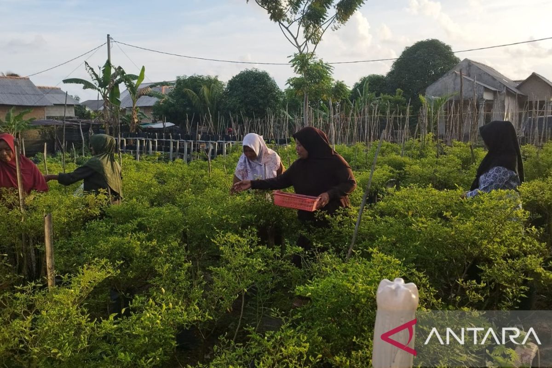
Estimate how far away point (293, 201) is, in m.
3.504
